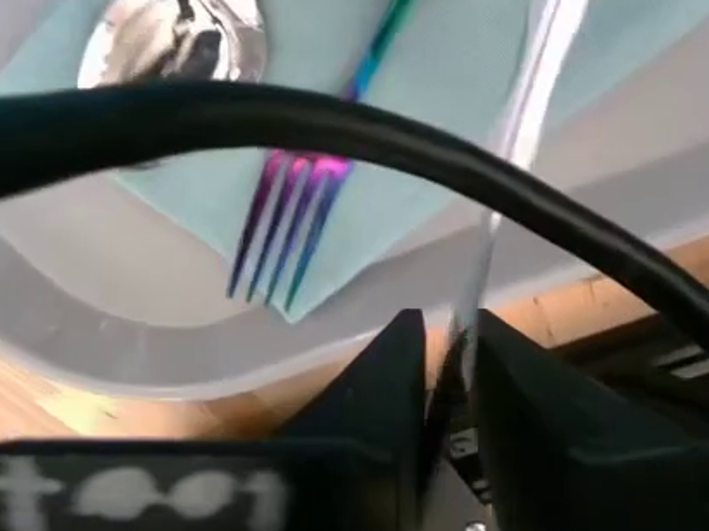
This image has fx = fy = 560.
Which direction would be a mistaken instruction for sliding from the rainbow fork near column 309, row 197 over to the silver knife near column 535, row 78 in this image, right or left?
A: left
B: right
A
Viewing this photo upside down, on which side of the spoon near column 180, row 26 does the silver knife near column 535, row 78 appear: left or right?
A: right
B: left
B
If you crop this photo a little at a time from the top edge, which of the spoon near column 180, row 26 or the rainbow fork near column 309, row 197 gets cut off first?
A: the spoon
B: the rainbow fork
A
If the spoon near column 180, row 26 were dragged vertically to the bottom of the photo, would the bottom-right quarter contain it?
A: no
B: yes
A
